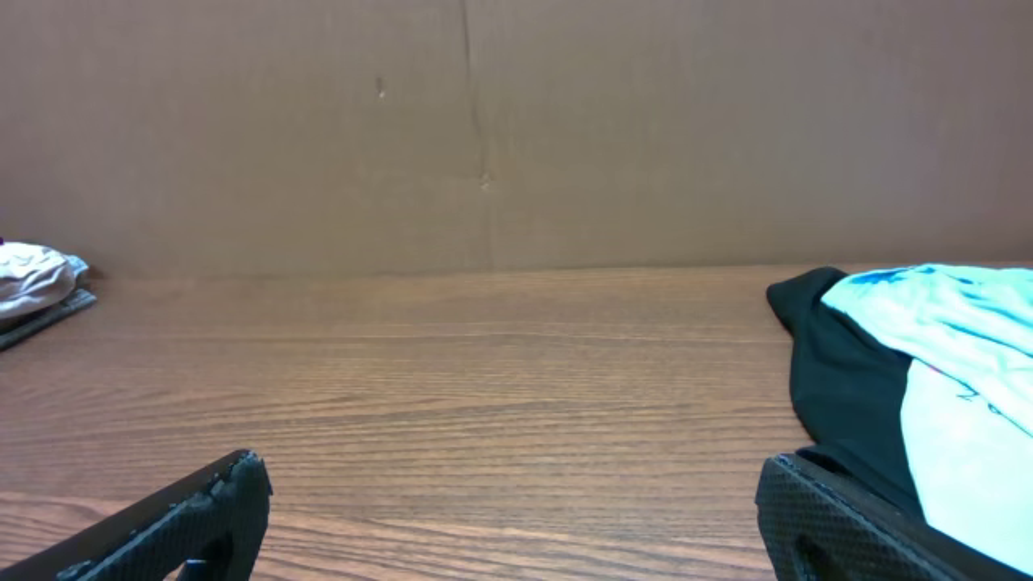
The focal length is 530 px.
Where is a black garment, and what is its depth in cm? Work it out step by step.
Location: (848, 373)
Edges: (794, 407), (906, 385)
Span in the image = sqrt((906 - 794)^2 + (407 - 385)^2) = 114 px
True span: about 7.7 cm
Distance from the camera = focal length * true span / span in the image = 530 * 7.7 / 114 = 35.8 cm
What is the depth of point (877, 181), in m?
0.549
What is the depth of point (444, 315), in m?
0.561
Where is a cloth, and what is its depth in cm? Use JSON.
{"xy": [945, 312], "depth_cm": 44.0}
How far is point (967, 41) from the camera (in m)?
0.483
